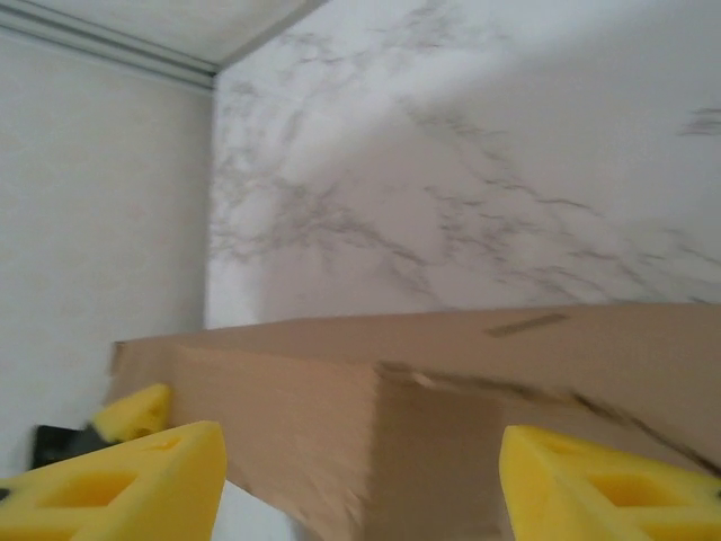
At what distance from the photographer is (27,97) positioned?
0.527 meters

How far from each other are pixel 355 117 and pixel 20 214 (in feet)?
1.431

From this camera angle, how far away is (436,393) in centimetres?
12.4

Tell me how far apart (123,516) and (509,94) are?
0.919 ft

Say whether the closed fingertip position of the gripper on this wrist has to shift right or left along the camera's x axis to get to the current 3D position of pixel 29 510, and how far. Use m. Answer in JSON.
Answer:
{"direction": "left", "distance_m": 0.045}

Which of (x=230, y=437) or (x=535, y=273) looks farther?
(x=535, y=273)

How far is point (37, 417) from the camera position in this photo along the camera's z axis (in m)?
0.550

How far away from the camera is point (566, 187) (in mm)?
240

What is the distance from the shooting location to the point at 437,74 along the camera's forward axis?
31.0 centimetres

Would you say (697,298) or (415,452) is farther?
(697,298)

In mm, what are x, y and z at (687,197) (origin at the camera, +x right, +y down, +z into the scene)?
(148, -34, 198)

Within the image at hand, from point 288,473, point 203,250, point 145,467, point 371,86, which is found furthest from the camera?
point 203,250

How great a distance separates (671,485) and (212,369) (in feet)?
0.565

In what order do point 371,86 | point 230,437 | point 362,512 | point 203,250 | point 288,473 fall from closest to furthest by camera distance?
point 362,512 < point 288,473 < point 230,437 < point 371,86 < point 203,250

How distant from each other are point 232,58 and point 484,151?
43.5 centimetres

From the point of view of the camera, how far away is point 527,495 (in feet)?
0.258

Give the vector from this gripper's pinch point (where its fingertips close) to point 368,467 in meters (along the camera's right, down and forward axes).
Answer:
(0.002, 0.013, 0.019)

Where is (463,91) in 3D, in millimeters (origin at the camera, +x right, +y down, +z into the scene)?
(69, -121, 293)

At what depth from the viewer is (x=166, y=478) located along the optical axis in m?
0.068

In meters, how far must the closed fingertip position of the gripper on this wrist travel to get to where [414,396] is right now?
0.031

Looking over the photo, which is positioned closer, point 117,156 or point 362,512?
point 362,512

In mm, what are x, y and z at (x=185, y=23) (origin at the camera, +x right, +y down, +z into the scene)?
(-210, -302, 528)

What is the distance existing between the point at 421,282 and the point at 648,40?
7.30 inches

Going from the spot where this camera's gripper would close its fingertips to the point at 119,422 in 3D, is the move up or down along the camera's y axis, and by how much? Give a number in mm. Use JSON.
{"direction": "down", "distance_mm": 36}

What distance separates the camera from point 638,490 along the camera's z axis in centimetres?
7.0

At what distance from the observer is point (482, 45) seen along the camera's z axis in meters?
0.282

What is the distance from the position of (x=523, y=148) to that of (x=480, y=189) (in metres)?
0.036
